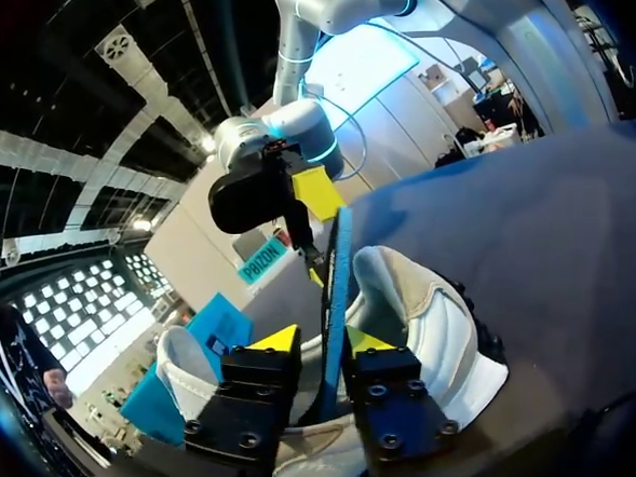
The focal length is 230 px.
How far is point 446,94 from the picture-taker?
2.194 metres

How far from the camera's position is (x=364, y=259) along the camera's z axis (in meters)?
0.115

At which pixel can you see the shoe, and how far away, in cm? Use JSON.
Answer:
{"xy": [443, 332], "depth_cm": 8.4}

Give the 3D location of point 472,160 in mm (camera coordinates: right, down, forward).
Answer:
(319, -163, 374)

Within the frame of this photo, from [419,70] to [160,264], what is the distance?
4090 mm

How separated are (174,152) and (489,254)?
7.752 m

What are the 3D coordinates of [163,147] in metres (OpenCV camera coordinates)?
(-4.556, -2.687, 5.210)

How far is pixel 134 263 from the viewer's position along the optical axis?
607.6cm

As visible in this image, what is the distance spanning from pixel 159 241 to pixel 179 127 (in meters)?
4.661

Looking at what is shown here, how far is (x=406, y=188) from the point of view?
1.873ft

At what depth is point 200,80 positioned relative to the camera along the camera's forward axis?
4201 mm

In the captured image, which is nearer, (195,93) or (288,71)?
(288,71)

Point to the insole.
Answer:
(335, 288)

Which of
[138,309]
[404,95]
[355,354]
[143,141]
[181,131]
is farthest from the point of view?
[138,309]

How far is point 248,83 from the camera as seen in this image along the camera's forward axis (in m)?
5.337

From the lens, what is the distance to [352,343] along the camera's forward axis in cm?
9.0

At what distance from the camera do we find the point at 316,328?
1.128 ft

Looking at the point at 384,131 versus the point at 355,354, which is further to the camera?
the point at 384,131

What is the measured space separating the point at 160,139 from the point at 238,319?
6723mm
